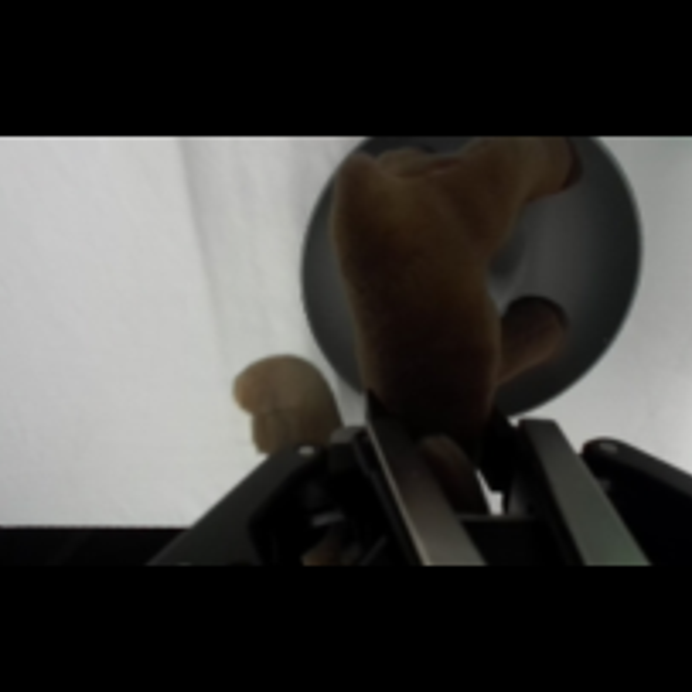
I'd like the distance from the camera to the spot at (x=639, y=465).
9.8 centimeters.
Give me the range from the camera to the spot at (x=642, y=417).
29.2 centimeters.
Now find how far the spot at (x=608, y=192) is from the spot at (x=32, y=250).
37.5 centimeters.
